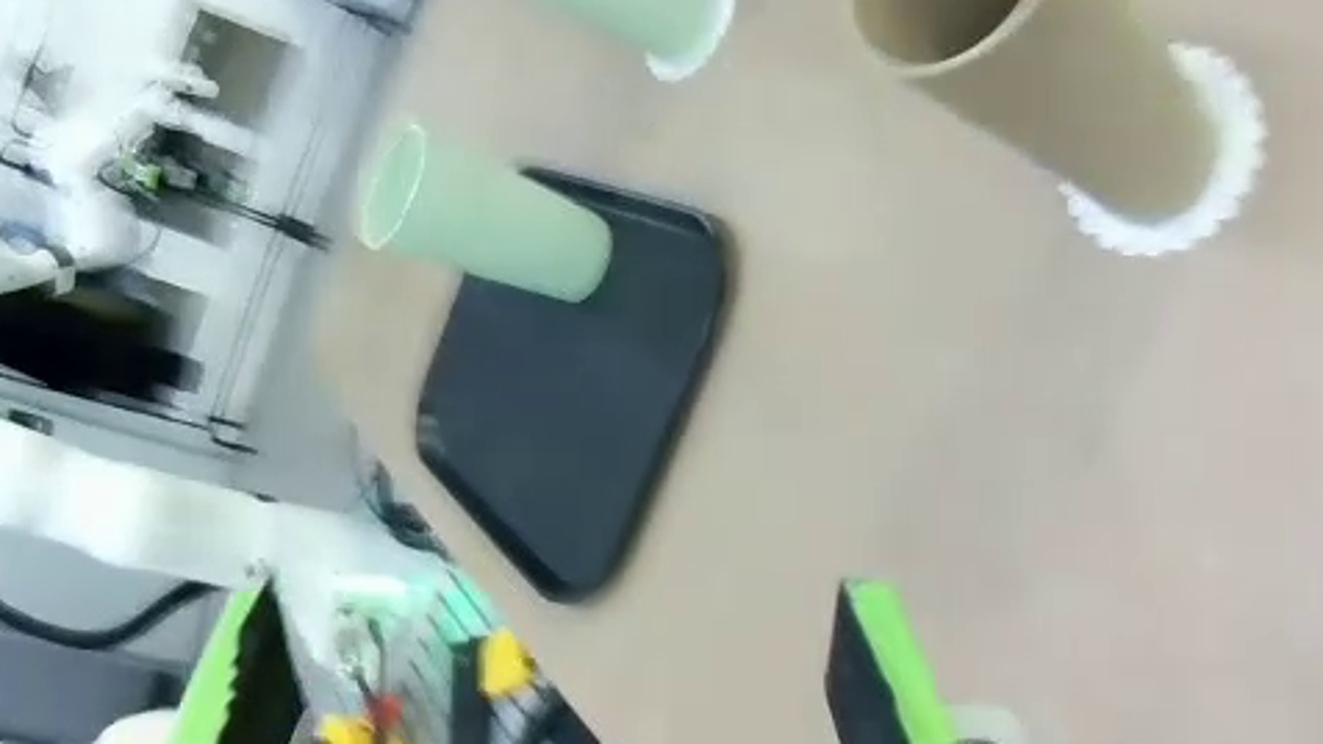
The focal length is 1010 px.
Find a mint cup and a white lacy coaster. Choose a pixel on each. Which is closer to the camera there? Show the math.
Mint cup: pixel (439, 204), depth ~ 61.6 cm
White lacy coaster: pixel (1221, 87), depth ~ 34.0 cm
Depths: 34.0 < 61.6
Answer: white lacy coaster
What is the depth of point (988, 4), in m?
0.341
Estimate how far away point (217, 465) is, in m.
4.556
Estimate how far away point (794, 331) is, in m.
0.526
